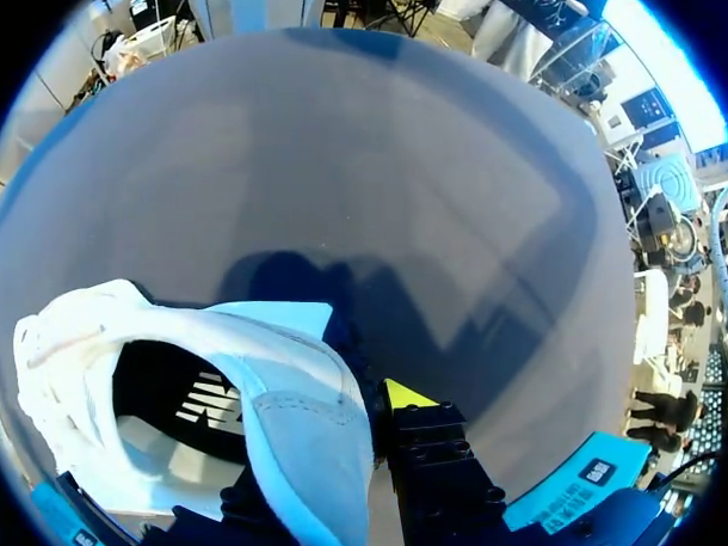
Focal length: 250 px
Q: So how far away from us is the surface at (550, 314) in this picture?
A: Somewhere near 0.216 m.
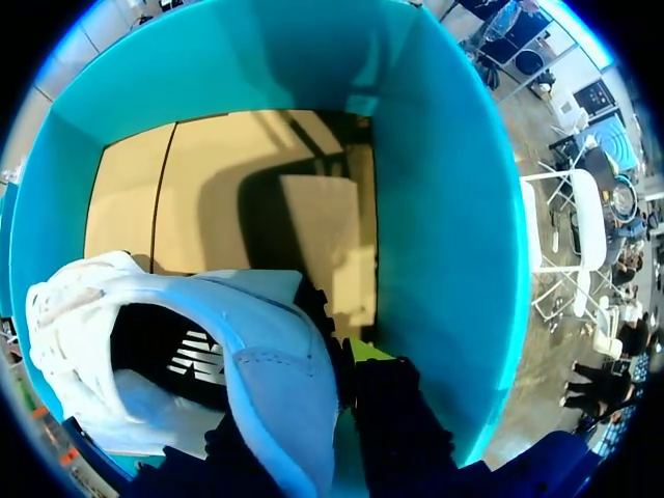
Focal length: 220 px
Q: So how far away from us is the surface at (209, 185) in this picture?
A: Somewhere near 0.171 m.
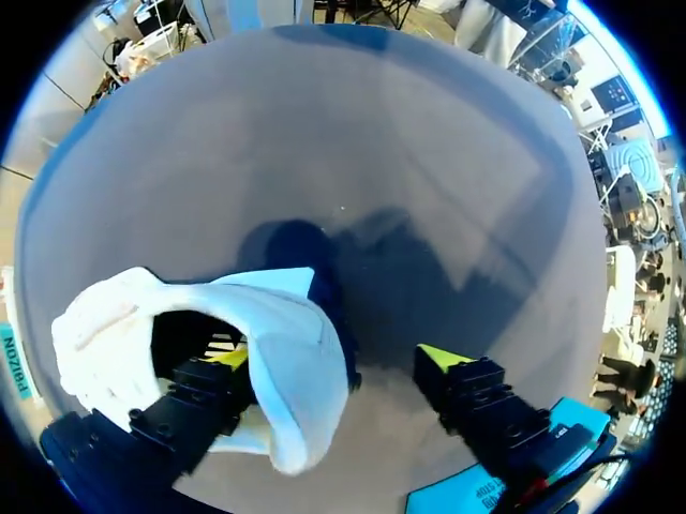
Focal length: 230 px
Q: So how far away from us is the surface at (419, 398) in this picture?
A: Somewhere near 0.173 m.
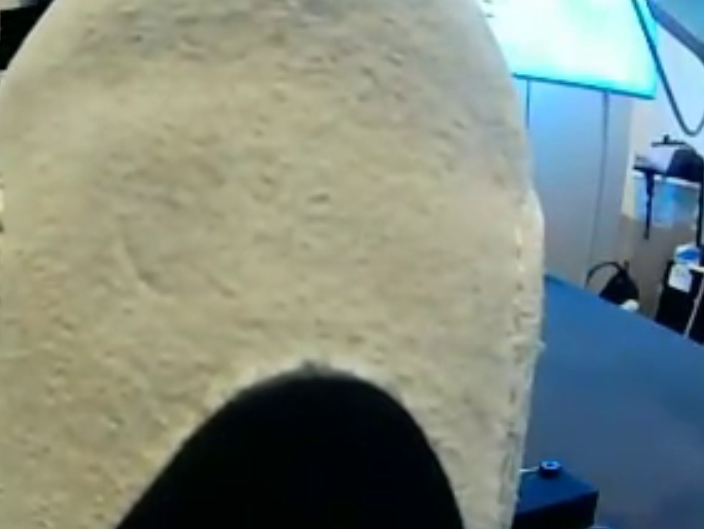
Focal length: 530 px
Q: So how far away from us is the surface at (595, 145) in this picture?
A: Somewhere near 2.396 m.
